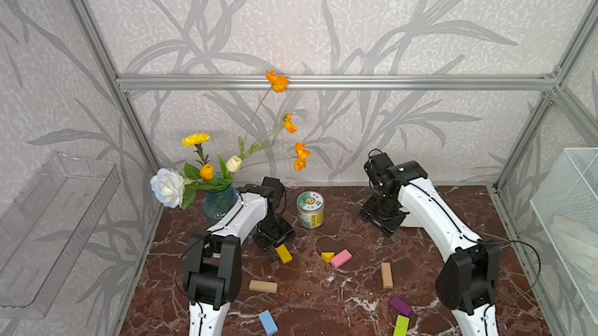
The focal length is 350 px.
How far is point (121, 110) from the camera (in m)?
0.999
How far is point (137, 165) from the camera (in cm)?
112.6
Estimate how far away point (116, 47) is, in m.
0.901
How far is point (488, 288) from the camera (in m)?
0.643
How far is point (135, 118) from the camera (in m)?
1.035
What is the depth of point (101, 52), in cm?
87.9
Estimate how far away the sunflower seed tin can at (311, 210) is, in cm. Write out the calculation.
Edge pixels: (311, 190), (311, 229)
Real size ≈ 12.3 cm
Apparent size = 229 - 190 = 39 px
Distance from the camera = focal length * real size / apparent size = 350 * 12.3 / 39 = 110.4 cm
